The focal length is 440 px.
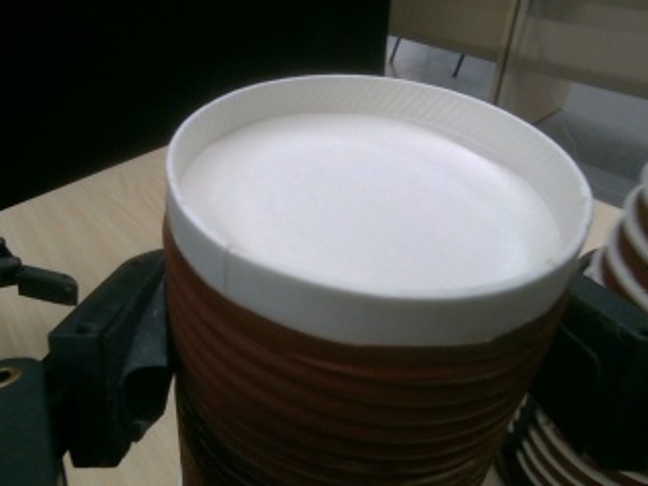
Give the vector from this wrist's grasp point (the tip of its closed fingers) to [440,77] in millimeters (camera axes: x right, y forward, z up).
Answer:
(614, 2268, 886)

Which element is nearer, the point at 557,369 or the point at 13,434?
the point at 13,434

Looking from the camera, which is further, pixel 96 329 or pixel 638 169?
pixel 638 169

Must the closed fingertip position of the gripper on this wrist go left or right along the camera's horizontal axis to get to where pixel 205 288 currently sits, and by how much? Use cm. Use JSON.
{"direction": "left", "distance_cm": 1.8}

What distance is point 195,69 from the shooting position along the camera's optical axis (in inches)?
38.34

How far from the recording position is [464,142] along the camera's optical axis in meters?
0.093

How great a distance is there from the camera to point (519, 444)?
250 millimetres

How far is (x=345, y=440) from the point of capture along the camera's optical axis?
0.061 m

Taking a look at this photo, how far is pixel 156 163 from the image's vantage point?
554mm

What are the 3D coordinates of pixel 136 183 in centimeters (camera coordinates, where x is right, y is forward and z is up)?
(-22.7, 51.9, 7.2)

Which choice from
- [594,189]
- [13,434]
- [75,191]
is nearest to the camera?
[13,434]

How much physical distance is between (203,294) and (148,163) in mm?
550

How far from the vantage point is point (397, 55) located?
266.1cm

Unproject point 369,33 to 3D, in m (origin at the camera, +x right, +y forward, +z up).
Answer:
(0.136, 1.340, 0.635)

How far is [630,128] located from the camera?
74.53 inches

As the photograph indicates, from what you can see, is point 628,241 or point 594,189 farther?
point 594,189

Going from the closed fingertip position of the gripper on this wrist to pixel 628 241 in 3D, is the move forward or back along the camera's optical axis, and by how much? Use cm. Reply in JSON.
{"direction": "forward", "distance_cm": 5.3}

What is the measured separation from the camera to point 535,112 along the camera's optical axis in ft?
6.228

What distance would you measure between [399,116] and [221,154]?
41mm

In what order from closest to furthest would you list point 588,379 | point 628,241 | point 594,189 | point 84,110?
1. point 588,379
2. point 628,241
3. point 84,110
4. point 594,189

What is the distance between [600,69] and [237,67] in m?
1.151

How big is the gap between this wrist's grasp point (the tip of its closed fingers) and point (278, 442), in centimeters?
5.5

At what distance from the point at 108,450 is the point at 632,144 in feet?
7.156

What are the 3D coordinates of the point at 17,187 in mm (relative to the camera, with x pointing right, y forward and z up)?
(-543, 742, 99)

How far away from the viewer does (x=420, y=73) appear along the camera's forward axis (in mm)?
2446

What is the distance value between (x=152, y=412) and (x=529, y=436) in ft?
0.743
